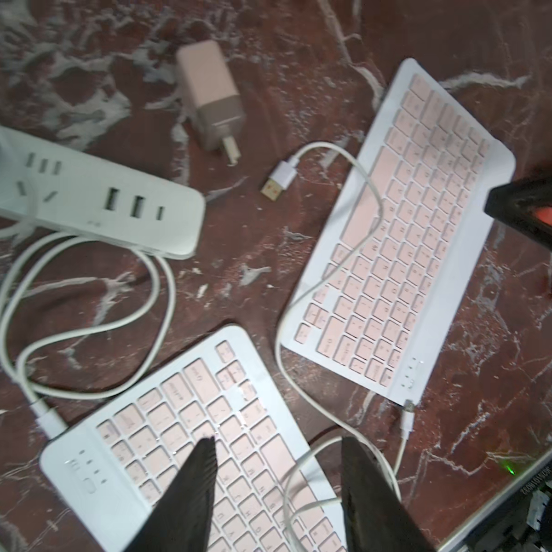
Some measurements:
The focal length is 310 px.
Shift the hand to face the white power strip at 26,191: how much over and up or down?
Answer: Roughly 0.134 meters left and 0.051 meters up.
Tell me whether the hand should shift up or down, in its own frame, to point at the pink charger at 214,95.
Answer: Move the gripper up.
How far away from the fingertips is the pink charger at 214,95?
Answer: About 0.173 meters straight-line.
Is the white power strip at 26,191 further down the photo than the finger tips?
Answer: No.
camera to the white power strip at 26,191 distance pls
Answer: 0.166 meters from the camera.
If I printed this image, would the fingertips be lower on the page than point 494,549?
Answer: No.
